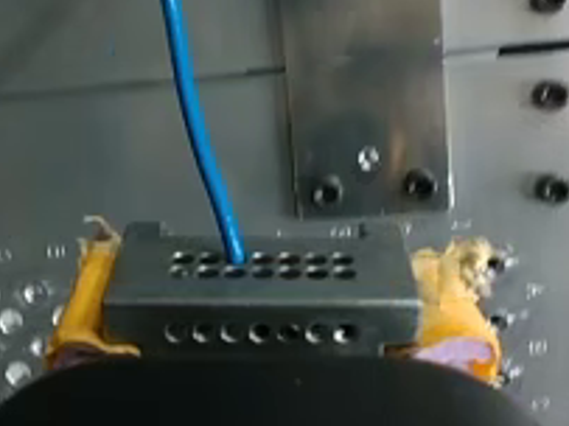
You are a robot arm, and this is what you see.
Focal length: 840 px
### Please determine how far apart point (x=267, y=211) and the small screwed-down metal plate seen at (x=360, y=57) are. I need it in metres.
Approximately 0.062 metres.

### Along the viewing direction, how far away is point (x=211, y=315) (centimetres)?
Approximately 10.8 centimetres.

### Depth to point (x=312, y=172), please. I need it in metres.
Approximately 0.292 metres.

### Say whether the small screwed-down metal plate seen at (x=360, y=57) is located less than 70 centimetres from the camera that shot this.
Yes.

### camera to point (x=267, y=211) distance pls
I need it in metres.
Approximately 0.296 metres.

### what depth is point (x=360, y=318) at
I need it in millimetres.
Approximately 108 millimetres.

